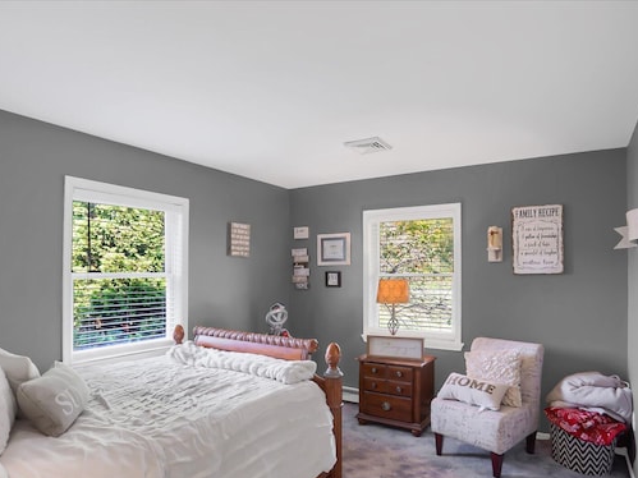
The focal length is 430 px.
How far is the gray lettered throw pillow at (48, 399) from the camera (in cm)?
178.8
